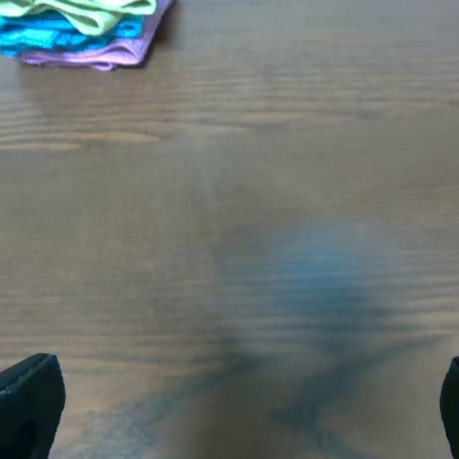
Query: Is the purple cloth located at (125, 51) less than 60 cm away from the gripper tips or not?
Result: yes
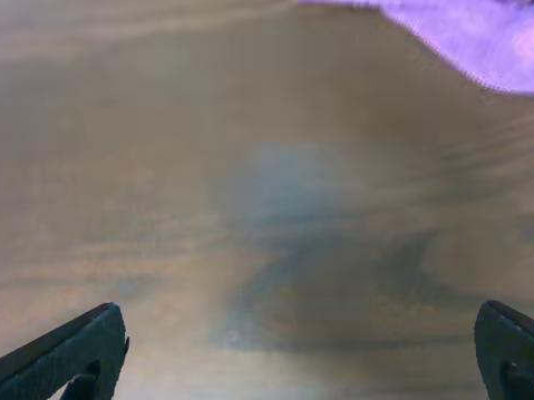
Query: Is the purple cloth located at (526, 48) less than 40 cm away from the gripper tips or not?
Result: yes
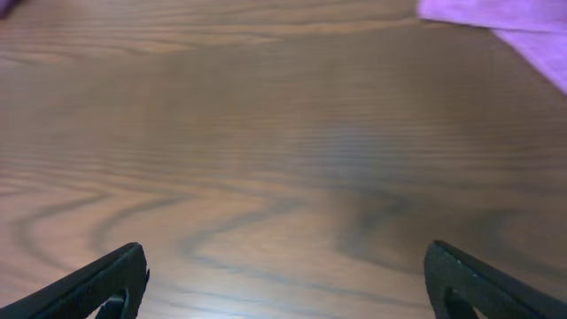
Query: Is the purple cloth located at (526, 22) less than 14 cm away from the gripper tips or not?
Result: no
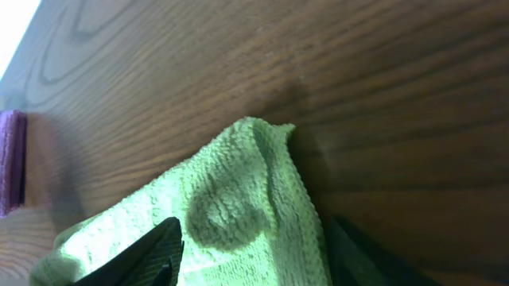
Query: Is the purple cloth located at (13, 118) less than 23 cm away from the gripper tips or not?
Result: no
